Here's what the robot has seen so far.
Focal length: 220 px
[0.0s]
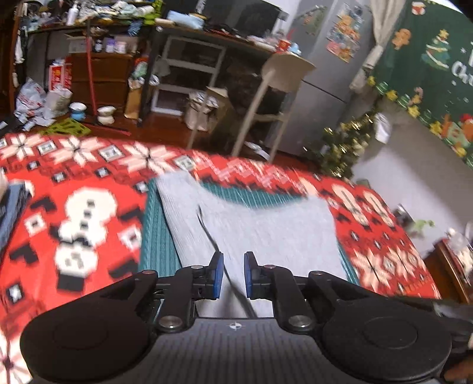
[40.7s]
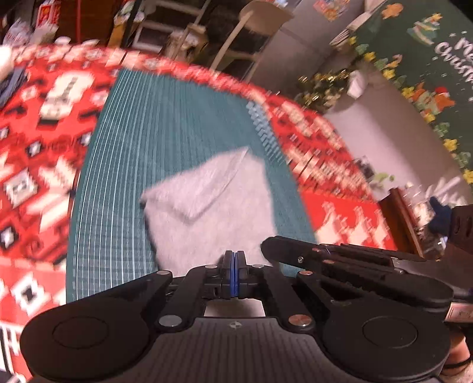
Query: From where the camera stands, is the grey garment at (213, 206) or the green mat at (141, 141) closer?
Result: That's the grey garment.
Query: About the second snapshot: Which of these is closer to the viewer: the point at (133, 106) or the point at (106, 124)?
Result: The point at (106, 124) is in front.
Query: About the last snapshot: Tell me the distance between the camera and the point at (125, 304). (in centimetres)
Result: It's roughly 6.3 centimeters from the lens.
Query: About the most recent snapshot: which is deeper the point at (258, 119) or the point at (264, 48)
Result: Probably the point at (264, 48).
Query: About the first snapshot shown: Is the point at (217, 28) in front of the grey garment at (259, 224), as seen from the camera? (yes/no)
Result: no
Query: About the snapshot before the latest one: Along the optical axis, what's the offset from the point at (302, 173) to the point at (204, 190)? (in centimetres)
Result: Roughly -18.0 centimeters.
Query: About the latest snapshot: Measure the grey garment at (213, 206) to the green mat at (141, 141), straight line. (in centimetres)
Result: That's roughly 13.0 centimeters.
